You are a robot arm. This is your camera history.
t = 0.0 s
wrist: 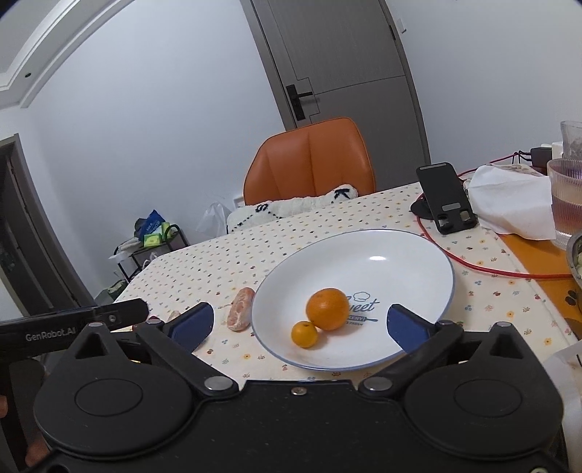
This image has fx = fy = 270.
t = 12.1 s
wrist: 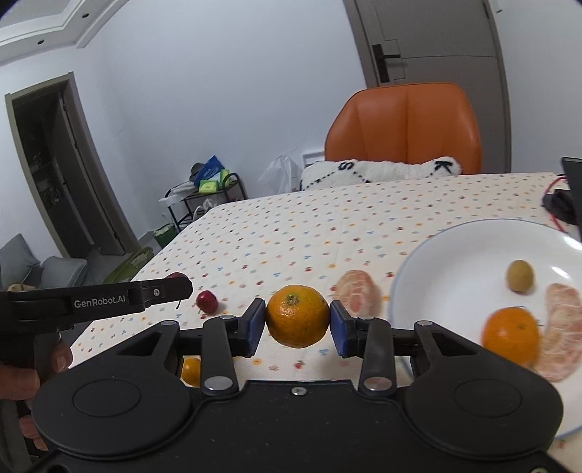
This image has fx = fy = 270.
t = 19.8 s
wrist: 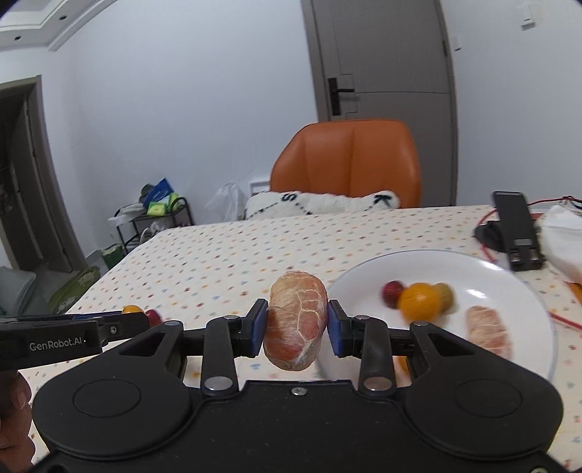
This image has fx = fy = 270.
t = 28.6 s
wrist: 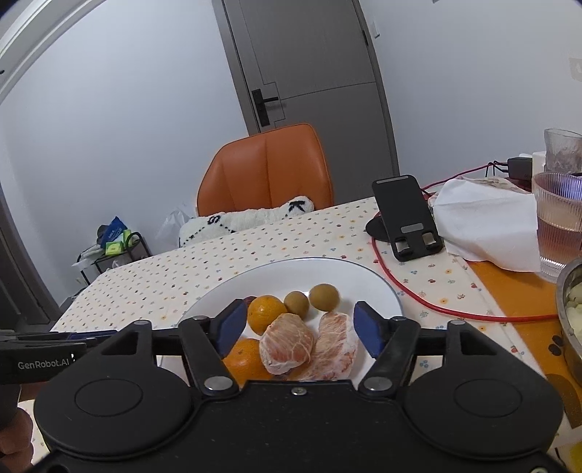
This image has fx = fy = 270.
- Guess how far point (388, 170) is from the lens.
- 168.5 centimetres
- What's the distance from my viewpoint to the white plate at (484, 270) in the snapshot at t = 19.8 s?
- 22.4 centimetres
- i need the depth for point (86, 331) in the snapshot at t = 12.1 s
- 28.6 centimetres
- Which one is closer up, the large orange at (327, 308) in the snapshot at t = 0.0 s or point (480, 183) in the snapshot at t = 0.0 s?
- the large orange at (327, 308) in the snapshot at t = 0.0 s
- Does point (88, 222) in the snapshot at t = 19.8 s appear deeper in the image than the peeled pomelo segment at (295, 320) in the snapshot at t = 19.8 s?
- yes
